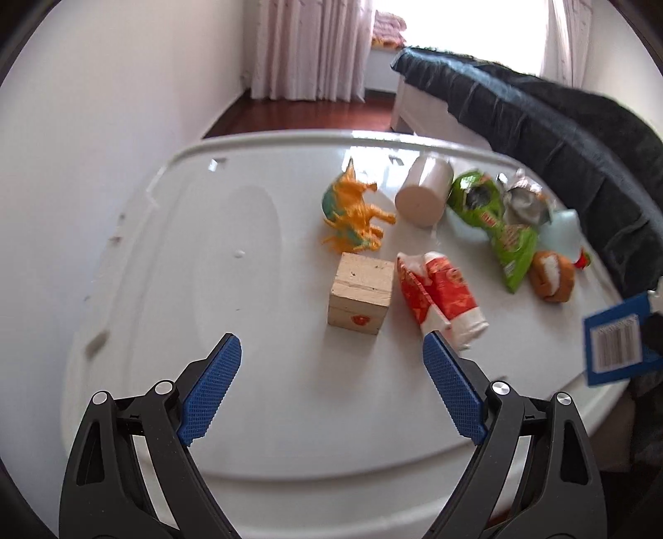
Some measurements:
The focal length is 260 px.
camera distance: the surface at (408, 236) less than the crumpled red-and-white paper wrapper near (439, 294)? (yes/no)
No
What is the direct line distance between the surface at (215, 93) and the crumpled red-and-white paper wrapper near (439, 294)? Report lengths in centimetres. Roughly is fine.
136 cm
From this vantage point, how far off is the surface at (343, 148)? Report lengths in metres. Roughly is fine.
0.31 m
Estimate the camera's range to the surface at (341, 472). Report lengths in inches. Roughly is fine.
4 in
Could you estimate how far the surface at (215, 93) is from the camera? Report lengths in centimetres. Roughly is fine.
94 cm
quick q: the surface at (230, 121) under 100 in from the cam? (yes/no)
Yes
